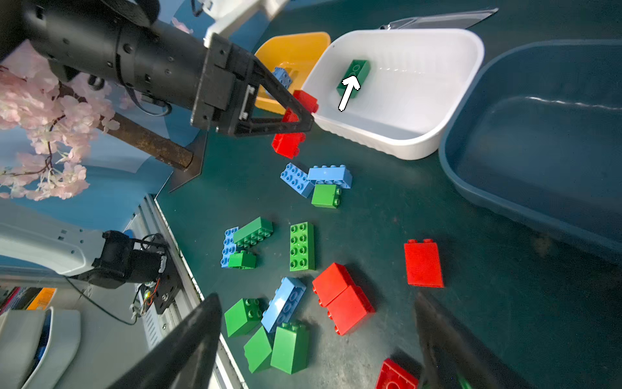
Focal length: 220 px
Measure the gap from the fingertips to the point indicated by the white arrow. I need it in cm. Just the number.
37.5
